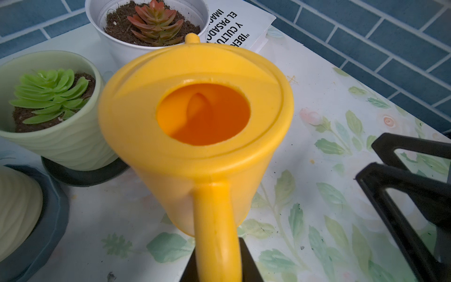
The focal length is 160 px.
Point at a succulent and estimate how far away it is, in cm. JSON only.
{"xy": [43, 92], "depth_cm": 14.7}
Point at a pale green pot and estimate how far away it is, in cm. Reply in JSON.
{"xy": [71, 143], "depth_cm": 14.5}
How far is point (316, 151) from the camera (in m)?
0.27
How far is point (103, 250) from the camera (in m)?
0.18
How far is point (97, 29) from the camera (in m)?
0.16
